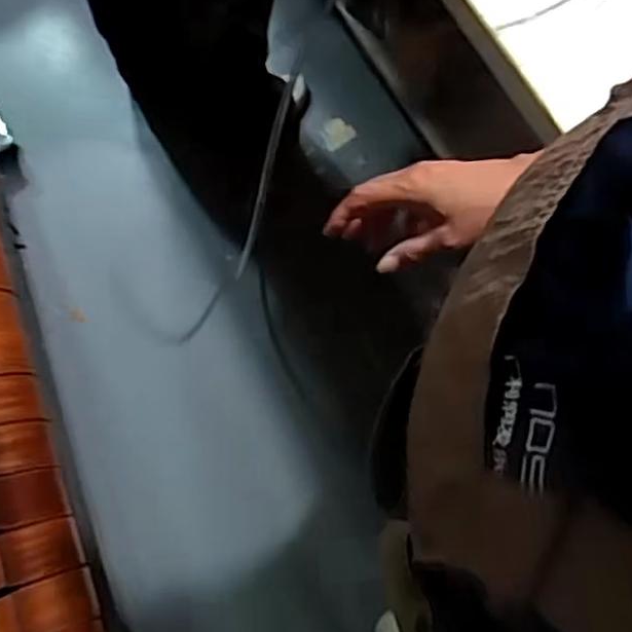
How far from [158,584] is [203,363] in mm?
388

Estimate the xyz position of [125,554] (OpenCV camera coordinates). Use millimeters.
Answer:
(-325, 404, 1322)

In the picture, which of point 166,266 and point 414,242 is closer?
point 414,242

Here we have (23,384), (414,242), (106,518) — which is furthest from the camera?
(106,518)

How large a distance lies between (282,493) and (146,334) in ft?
1.293

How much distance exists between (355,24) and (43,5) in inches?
30.06

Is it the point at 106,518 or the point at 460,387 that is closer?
the point at 460,387

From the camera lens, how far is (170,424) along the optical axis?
141.4 centimetres

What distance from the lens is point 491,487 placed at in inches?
10.22

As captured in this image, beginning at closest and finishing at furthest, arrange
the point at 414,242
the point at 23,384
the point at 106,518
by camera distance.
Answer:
the point at 414,242, the point at 23,384, the point at 106,518

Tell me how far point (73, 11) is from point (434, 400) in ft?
5.805

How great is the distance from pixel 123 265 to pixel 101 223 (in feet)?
0.327

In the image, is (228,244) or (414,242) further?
(228,244)

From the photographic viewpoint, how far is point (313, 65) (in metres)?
1.526

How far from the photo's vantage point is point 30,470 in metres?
1.113

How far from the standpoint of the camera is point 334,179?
1519mm

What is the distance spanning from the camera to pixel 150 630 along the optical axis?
1.285 meters

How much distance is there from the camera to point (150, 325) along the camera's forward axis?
4.673ft

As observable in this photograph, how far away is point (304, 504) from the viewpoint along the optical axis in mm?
1418

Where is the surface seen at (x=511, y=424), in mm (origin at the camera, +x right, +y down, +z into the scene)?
(70, 38, 266)

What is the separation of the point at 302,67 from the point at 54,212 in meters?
0.592

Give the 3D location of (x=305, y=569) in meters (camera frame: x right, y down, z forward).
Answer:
(-0.017, 0.451, 1.380)

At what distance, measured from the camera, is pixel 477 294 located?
0.303m
